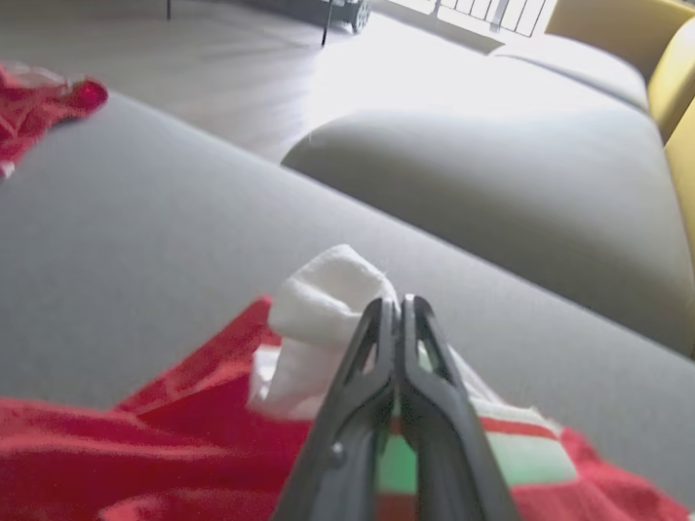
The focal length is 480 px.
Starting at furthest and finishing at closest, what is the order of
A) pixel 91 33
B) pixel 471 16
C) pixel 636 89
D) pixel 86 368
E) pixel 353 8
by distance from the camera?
pixel 471 16 > pixel 353 8 > pixel 91 33 > pixel 636 89 > pixel 86 368

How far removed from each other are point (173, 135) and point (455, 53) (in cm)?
291.9

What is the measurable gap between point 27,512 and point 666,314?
573 millimetres

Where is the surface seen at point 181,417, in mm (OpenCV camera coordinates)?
(-63, 60, 194)

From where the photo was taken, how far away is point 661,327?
51.1 cm

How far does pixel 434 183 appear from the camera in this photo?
23.13 inches

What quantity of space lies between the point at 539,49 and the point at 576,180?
4.177 ft

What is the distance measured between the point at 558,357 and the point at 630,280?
0.909 feet

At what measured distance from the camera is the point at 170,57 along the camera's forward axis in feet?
5.74

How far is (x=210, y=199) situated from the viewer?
37.8 cm

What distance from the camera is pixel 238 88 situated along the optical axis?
1661 millimetres

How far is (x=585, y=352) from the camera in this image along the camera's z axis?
0.33 meters

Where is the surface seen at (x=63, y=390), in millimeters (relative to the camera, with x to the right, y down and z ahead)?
(-125, 57, 228)

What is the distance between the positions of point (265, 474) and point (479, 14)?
12.268 feet

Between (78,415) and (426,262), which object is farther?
(426,262)

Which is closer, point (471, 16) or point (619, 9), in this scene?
point (619, 9)

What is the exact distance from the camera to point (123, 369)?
242mm

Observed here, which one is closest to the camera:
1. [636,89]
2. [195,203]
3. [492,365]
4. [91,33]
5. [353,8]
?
[492,365]

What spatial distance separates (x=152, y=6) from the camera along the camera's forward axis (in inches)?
89.06

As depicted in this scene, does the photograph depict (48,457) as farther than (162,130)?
No

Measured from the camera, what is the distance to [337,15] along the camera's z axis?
8.962ft

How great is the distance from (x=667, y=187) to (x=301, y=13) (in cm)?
245.9

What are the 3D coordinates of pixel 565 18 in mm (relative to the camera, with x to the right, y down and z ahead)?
(1083, -1204, 2244)
